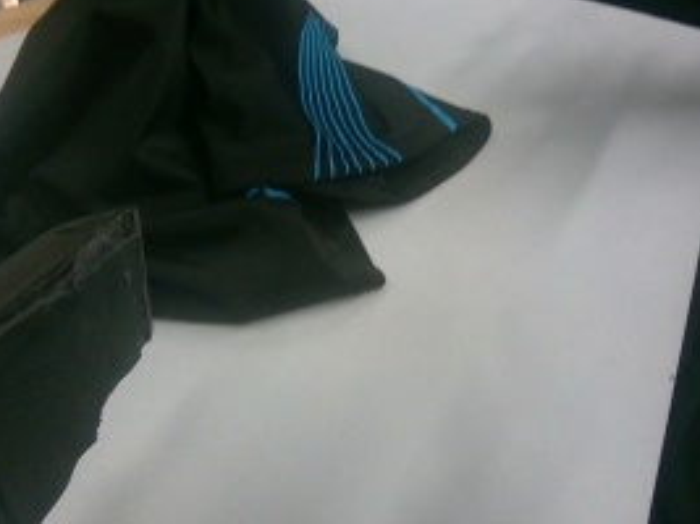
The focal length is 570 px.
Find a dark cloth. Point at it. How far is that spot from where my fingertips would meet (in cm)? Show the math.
Where the fingertips would meet: pixel (423, 247), depth ≈ 11.4 cm
Dark cloth: pixel (184, 108), depth ≈ 25.9 cm
Forward = object depth - fingertip depth = 25.9 - 11.4 = 14.5 cm
Right of the fingertips ≈ -9.6 cm
Down from the fingertips ≈ -5.4 cm
Straight-line distance = √(forward² + right² + down²) = √(14.5² + (-9.6)² + (-5.4)²) = 18.2 cm
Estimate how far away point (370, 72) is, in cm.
36.9
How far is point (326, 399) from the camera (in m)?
0.223
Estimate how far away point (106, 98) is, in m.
0.247
